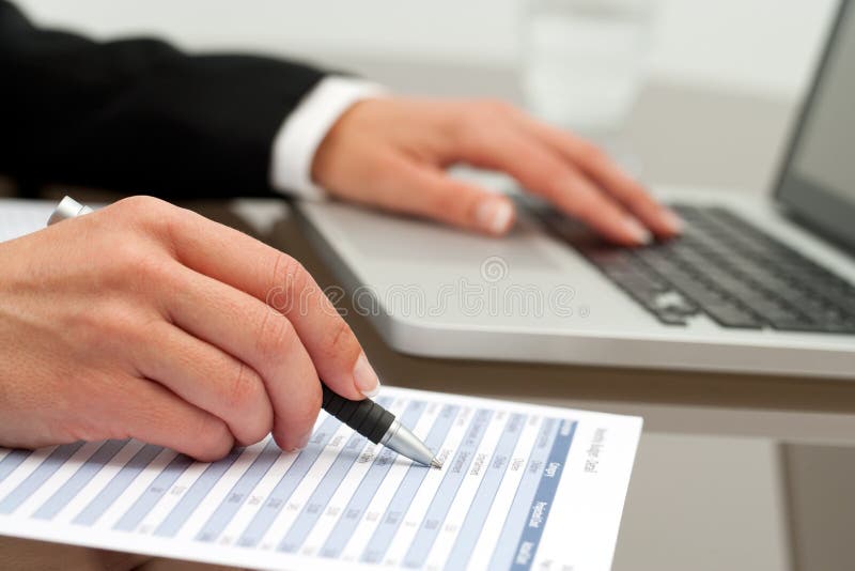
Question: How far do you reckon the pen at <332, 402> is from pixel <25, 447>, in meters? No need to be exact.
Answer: 0.09 m or so.

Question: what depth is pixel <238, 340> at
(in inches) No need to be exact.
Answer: 16 in.

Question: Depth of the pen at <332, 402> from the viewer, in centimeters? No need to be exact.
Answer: Close to 43 cm.

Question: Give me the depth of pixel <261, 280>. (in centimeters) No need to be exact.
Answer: It's about 42 cm away.

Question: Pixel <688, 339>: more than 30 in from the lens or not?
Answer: No.

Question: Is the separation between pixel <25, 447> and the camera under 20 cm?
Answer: No.

